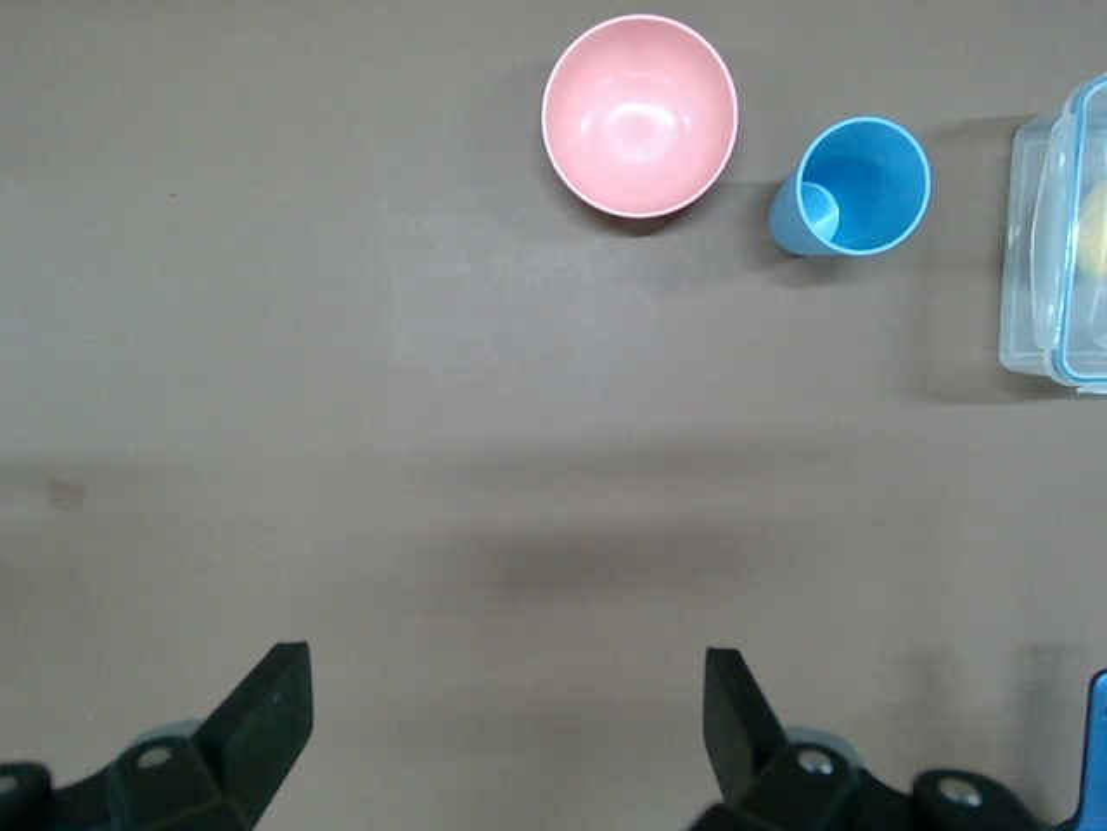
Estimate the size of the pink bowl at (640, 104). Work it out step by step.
Actual size ~ 13.3 cm
Edges: (569, 187), (710, 46)
Apparent size = sqrt((710 - 569)**2 + (187 - 46)**2) = 199 px
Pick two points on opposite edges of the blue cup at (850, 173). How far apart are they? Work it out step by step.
Actual size ~ 9.2 cm
Edges: (850, 120), (850, 255)
Apparent size = 255 - 120 = 135 px
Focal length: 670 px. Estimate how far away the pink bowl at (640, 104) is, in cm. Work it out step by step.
Distance from the camera = focal length * actual size / apparent size = 670 * 13.3 / 199 = 44.8 cm
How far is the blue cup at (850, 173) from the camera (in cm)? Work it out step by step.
Distance from the camera = focal length * actual size / apparent size = 670 * 9.2 / 135 = 45.7 cm
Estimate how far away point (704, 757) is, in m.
0.57
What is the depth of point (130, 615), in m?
0.56
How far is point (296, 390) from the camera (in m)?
0.54
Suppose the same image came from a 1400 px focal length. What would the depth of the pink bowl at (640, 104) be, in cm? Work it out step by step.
Distance from the camera = focal length * actual size / apparent size = 1400 * 13.3 / 199 = 93.6 cm
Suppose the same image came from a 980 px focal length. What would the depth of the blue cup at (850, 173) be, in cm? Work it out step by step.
Distance from the camera = focal length * actual size / apparent size = 980 * 9.2 / 135 = 66.8 cm
